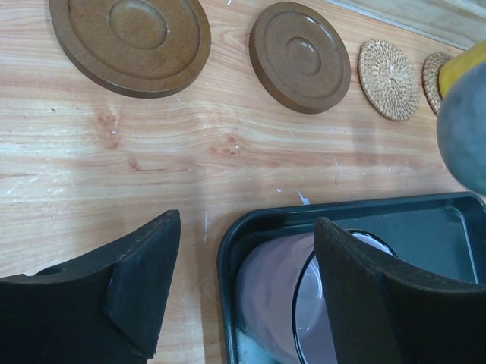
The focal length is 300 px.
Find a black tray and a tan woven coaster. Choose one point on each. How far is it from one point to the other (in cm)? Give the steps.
Black tray: pixel (434, 231), depth ≈ 33.1 cm
Tan woven coaster: pixel (389, 81), depth ≈ 33.3 cm
Difference in the image plane ≈ 17.7 cm
Depth difference = 33.3 − 33.1 = 0.2 cm
Distance = √(difference in the image plane² + depth difference²) = √(17.7² + 0.2²) = 17.7 cm
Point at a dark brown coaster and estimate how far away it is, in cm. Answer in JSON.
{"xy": [299, 57], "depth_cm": 27.9}
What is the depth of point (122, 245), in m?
0.10
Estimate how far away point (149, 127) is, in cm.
21.3
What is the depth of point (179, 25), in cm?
22.8
